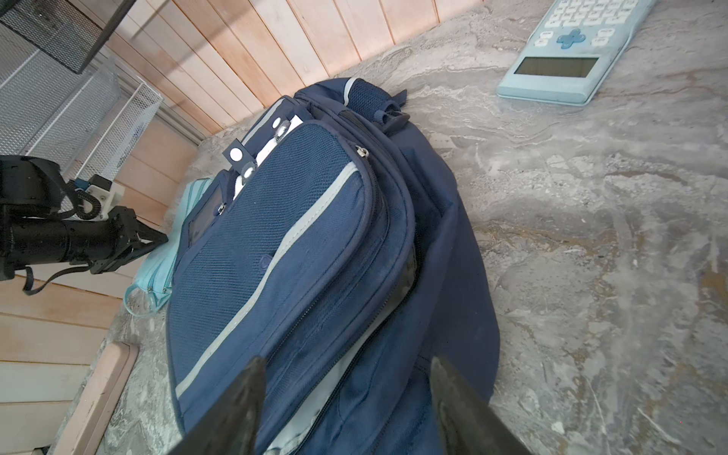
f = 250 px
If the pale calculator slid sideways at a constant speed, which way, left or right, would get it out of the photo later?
left
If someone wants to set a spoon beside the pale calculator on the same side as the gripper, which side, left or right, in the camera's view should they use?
left
